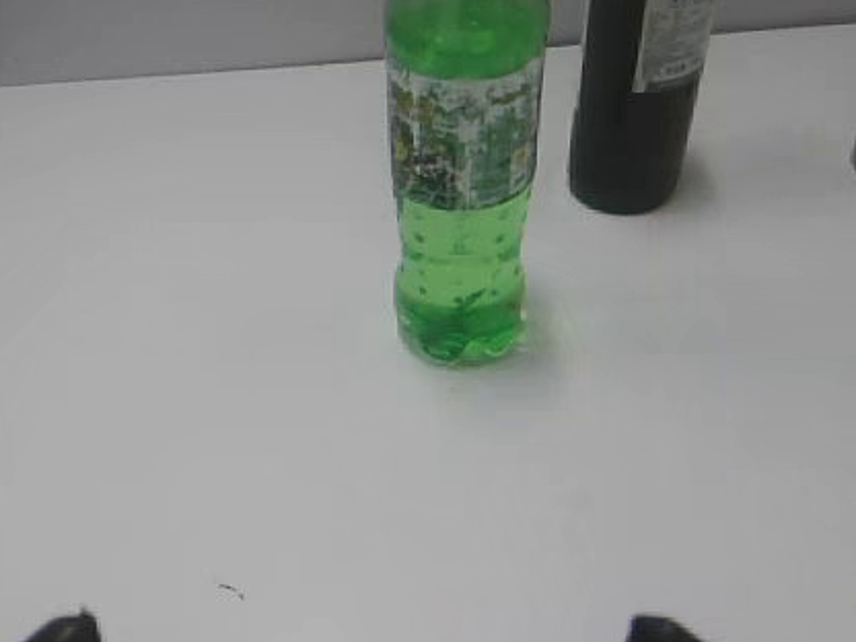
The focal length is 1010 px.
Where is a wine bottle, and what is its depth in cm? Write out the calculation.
Position in the image: (649, 5)
Opposite edges: (582, 73), (696, 91)
Apparent span = sqrt((696 - 582)**2 + (91 - 73)**2) = 115 px
Real span ~ 5.6 cm
Depth = focal length * real span / apparent span = 1010 * 5.6 / 115 = 49.2 cm
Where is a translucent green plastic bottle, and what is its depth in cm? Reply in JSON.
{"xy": [466, 19], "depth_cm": 35.5}
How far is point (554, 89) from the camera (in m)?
0.644
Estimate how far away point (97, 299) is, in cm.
53.3
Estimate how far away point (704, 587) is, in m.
0.397
